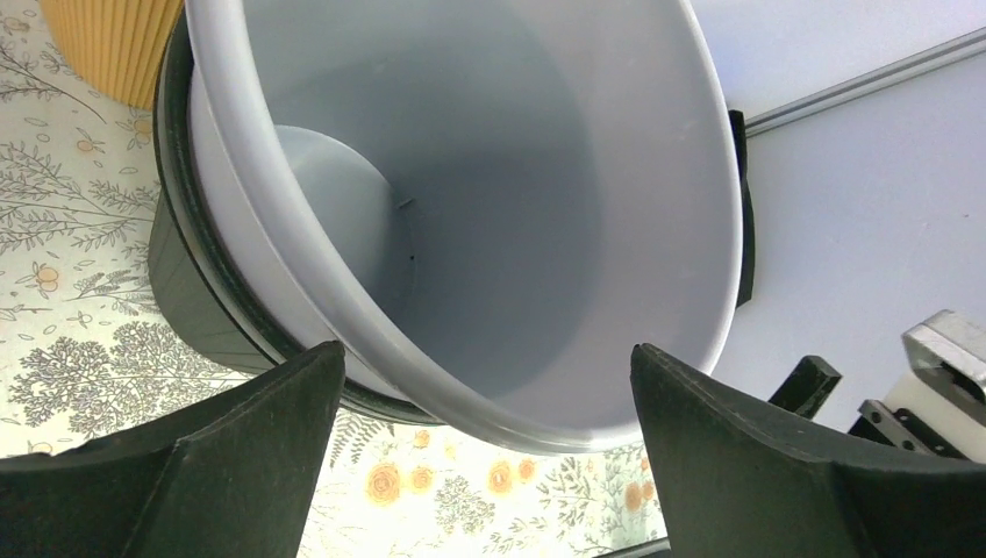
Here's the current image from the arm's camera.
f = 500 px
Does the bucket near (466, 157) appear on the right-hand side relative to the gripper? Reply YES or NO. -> NO
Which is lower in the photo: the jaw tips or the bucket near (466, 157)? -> the jaw tips
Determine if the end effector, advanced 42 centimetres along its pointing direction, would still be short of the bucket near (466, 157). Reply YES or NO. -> NO
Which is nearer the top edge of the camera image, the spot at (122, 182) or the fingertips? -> the spot at (122, 182)
